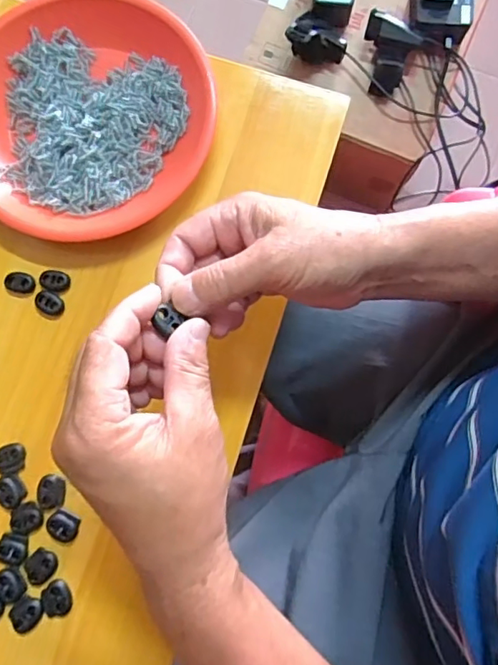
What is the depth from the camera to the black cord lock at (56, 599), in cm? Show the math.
Edge pixels: (57, 579), (57, 618)
Real span across the view ≈ 2.6 cm
Span in pixels = 618 − 579 = 39 px
Focal length ≈ 540 px
Distance from the camera = focal length × real span / span in pixels = 540 × 2.6 / 39 = 36.0 cm
